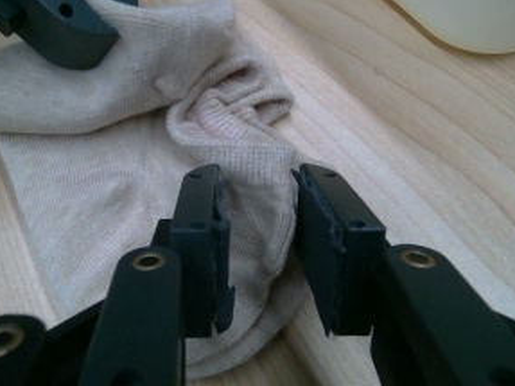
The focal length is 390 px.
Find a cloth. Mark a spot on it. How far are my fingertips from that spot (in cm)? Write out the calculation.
Where the fingertips would meet: at (256, 193), depth ~ 11.2 cm
Cloth: at (110, 128), depth ~ 11.7 cm
Ahead = object depth - fingertip depth = 11.7 - 11.2 = 0.5 cm
Right of the fingertips ~ -4.3 cm
Down from the fingertips ~ -1.9 cm
Straight-line distance = sqrt(ahead**2 + right**2 + down**2) = sqrt(0.5**2 + (-4.3)**2 + (-1.9)**2) = 4.7 cm
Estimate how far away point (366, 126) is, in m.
0.129
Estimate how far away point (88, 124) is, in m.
0.105
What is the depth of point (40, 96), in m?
0.101
